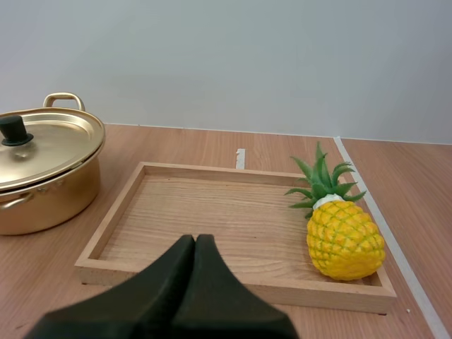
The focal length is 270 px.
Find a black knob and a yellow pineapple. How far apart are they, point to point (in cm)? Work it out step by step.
Black knob: at (13, 131), depth ≈ 27.4 cm
Yellow pineapple: at (345, 236), depth ≈ 21.0 cm
Offset across the image ≈ 32.0 cm
Depth offset = 27.4 - 21.0 = 6.4 cm
Straight-line distance = √(offset across the image² + depth offset²) = √(32.0² + 6.4²) = 32.6 cm
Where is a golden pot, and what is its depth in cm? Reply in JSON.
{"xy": [39, 187], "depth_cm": 24.4}
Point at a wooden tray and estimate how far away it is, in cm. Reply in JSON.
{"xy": [212, 212], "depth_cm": 30.5}
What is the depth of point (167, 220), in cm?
29.2
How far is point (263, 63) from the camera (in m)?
0.412
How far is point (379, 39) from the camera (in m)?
0.378
